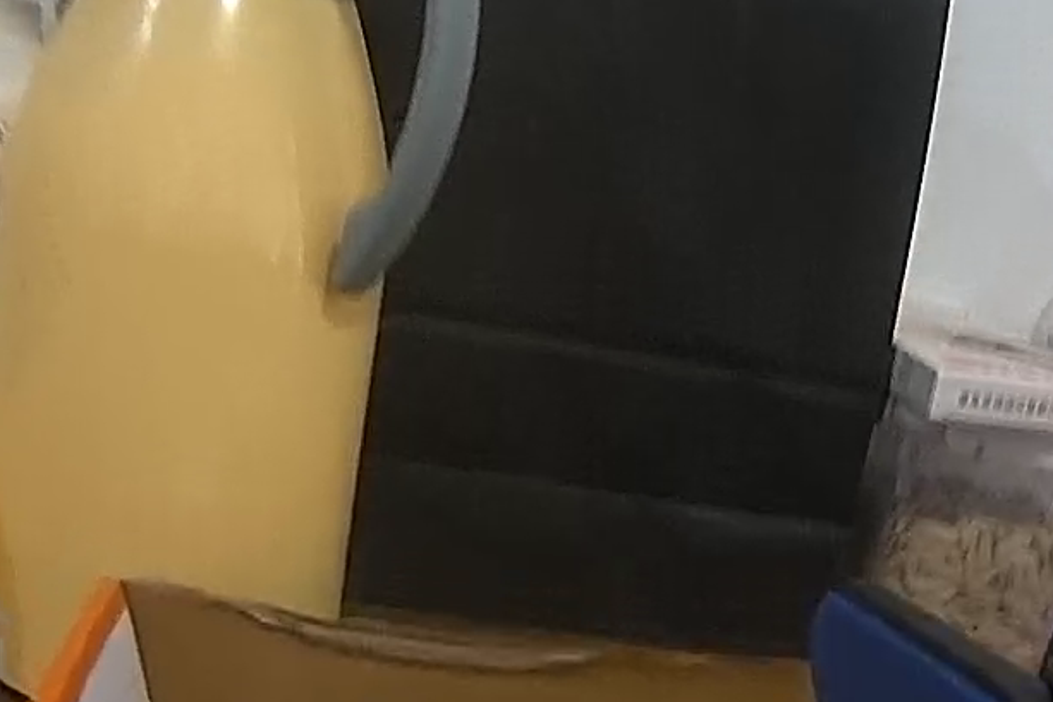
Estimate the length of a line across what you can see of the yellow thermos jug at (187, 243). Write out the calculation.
Actual size ~ 12.7 cm
Opposite edges: (1, 196), (377, 291)
Size in the image = sqrt((377 - 1)**2 + (291 - 196)**2) = 388 px
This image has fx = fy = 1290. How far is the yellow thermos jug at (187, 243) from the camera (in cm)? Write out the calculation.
Distance = focal length * actual size / size in the image = 1290 * 12.7 / 388 = 42.2 cm
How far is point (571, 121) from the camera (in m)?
0.536
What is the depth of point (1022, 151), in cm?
63.3
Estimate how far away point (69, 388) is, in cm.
39.9
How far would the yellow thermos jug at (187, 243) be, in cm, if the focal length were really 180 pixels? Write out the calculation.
Distance = focal length * actual size / size in the image = 180 * 12.7 / 388 = 5.9 cm
